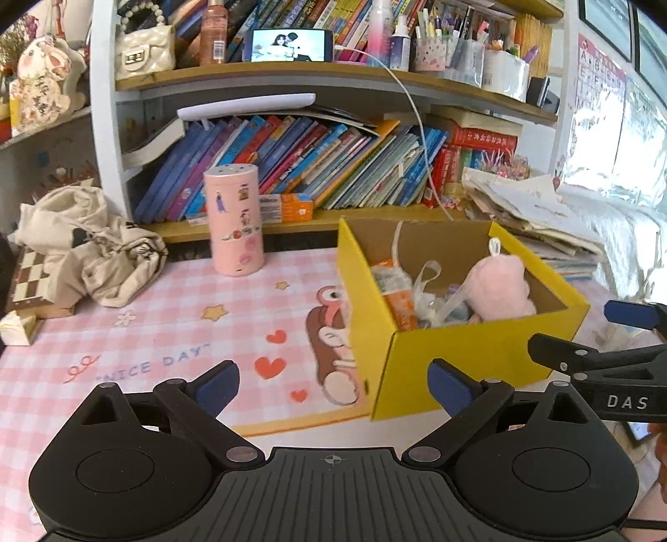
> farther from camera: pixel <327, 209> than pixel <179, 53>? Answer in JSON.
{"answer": true}
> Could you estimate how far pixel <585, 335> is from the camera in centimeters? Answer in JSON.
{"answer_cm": 38.9}
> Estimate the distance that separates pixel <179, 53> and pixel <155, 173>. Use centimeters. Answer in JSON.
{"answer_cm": 23.8}
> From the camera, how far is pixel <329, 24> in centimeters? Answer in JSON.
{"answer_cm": 41.3}
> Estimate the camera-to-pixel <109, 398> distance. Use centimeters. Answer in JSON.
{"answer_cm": 7.3}
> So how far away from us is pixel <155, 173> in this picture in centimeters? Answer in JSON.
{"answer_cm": 50.7}
